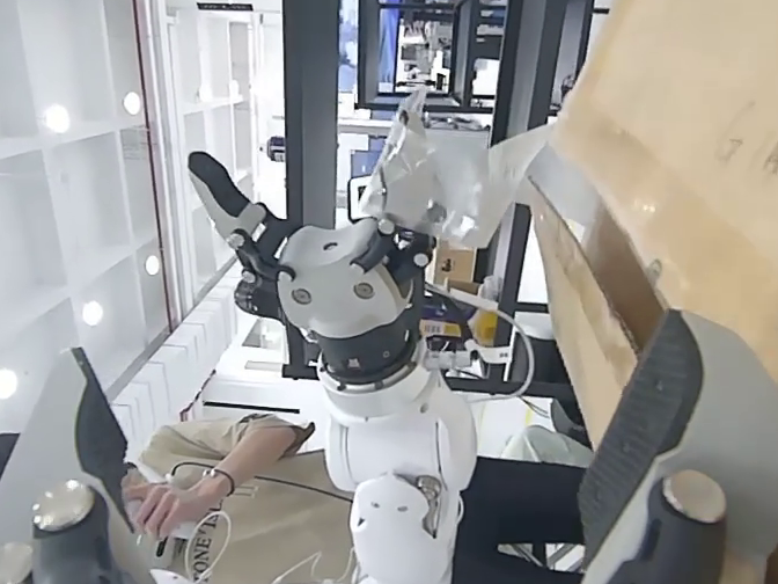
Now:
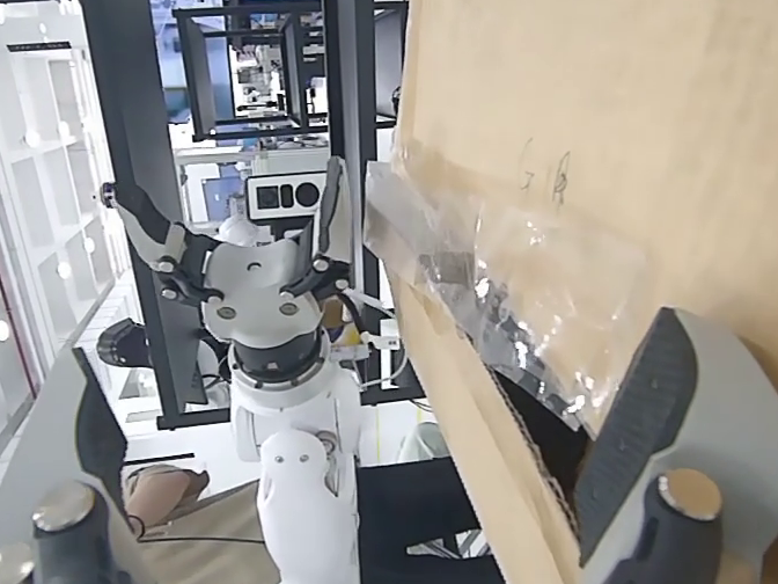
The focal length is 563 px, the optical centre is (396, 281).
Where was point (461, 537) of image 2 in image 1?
[552, 547]
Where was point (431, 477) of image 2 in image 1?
[539, 483]
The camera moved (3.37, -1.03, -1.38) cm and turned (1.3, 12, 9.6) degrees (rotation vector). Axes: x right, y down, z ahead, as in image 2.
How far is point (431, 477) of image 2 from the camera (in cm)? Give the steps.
Match in image 1: (539, 483)
Lens distortion: small
Corrected for the turn = (539, 483) rotated by (-1.3, -12, -9.6) degrees = (451, 474)
Shift in x = 451 - 431 = 20 px
Pixels from centre = 451 - 396 = 55 px
Depth = (focal length * move right - pixels from centre * move ahead) / shift = (563 * 3.37 - 55 * (-1.38)) / 20 = (1897.31 - (-75.9)) / 20 = 1973.21 / 20 = 98.7 cm
